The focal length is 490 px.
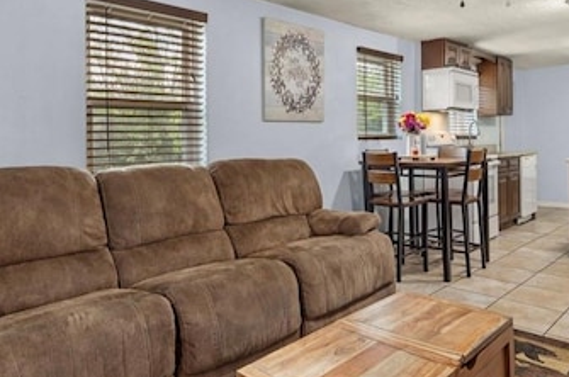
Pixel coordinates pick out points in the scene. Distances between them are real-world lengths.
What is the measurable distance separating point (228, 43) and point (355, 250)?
181cm

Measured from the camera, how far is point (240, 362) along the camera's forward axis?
2245 millimetres

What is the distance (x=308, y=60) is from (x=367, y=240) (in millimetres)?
1857

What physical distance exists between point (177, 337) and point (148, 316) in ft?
0.61

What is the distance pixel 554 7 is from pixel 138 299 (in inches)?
174

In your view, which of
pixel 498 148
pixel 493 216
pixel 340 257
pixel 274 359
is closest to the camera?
pixel 274 359

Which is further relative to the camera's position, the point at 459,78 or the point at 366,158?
the point at 459,78

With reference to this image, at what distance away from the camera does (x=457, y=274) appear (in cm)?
419

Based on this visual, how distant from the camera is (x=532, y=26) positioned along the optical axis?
518 cm

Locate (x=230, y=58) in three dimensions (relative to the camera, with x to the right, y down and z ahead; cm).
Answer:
(-41, -95, 367)

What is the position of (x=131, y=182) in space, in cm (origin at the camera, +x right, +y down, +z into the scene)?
(-82, -3, 261)

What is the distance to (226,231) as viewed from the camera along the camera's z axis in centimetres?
299

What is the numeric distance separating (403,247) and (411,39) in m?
2.62

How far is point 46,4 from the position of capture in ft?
8.88

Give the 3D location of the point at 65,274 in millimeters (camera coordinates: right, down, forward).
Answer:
(-1008, 397, 2195)

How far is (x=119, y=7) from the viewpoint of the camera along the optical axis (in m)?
3.03

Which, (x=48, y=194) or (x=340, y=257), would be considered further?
(x=340, y=257)

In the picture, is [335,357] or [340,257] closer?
[335,357]

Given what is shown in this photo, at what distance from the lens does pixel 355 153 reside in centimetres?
489

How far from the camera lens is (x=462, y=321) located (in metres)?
1.80

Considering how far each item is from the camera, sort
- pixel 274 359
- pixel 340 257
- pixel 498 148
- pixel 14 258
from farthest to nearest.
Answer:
pixel 498 148 > pixel 340 257 > pixel 14 258 > pixel 274 359

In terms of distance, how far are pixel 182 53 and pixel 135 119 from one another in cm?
61

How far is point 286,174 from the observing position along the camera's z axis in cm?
353
